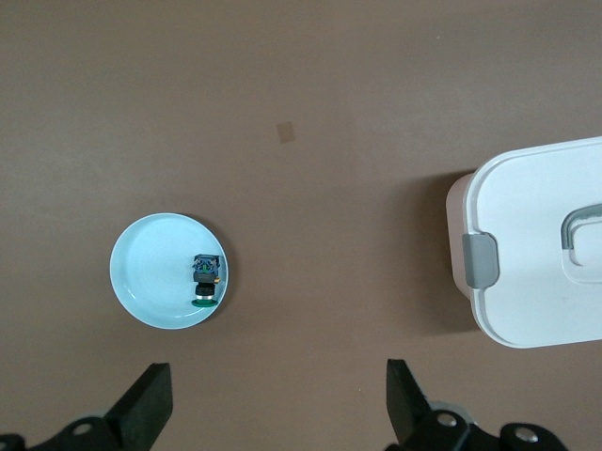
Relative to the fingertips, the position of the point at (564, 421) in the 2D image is lower.
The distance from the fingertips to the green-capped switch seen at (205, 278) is 41.2 centimeters.
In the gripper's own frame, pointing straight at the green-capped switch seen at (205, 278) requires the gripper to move down.
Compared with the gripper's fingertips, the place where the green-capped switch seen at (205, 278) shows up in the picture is higher.
